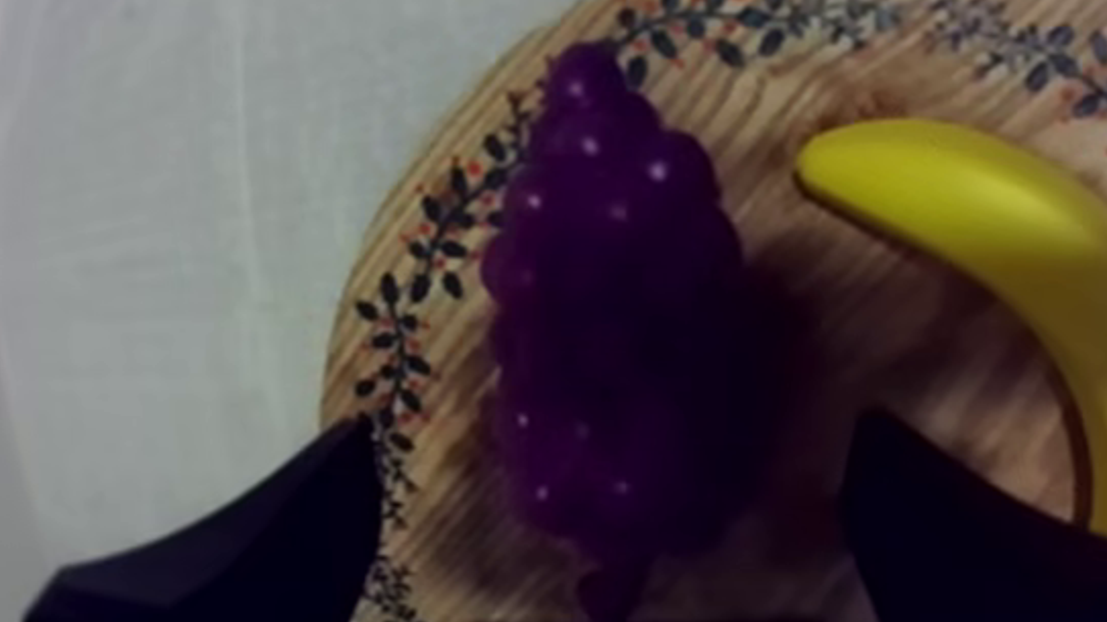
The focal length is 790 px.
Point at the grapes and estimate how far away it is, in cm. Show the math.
Position in the image: (612, 315)
Opposite edges: (489, 335), (742, 328)
Span in the image = √((742 − 489)² + (335 − 328)²) = 253 px
Actual span ≈ 5.6 cm
Distance = focal length × actual span ÷ span in the image = 790 × 5.6 ÷ 253 = 17.5 cm
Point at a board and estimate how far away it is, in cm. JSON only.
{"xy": [926, 13], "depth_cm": 17.0}
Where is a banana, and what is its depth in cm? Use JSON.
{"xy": [1081, 315], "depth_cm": 14.2}
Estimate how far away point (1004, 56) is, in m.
0.165
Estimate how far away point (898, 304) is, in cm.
18.9
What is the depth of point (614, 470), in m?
0.163
